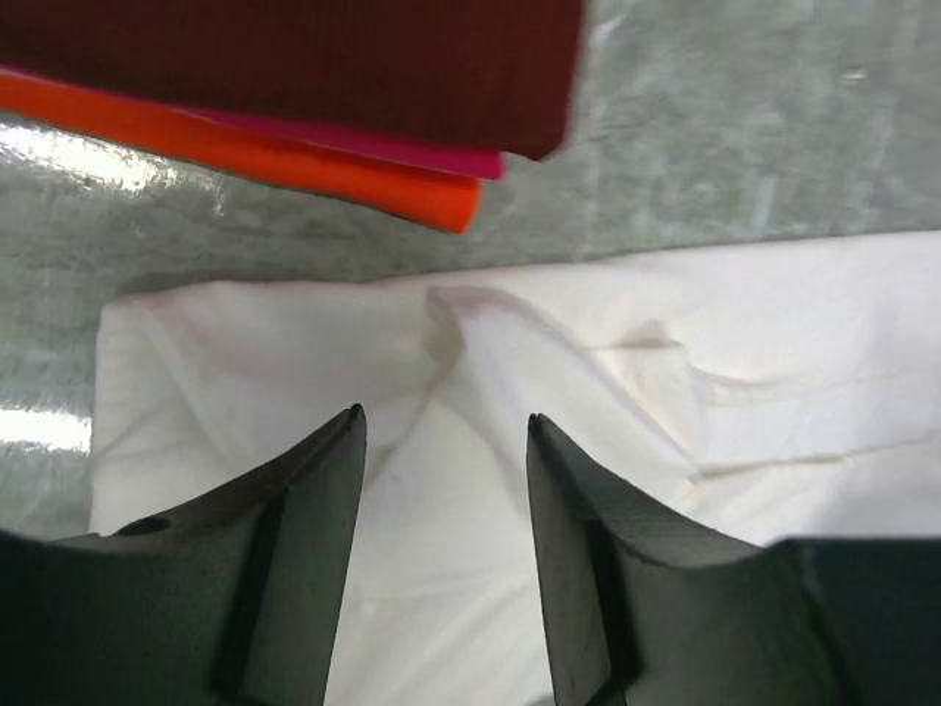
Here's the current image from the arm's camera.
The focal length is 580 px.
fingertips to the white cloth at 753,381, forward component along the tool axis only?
around 13.5 cm
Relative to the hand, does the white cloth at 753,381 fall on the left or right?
right
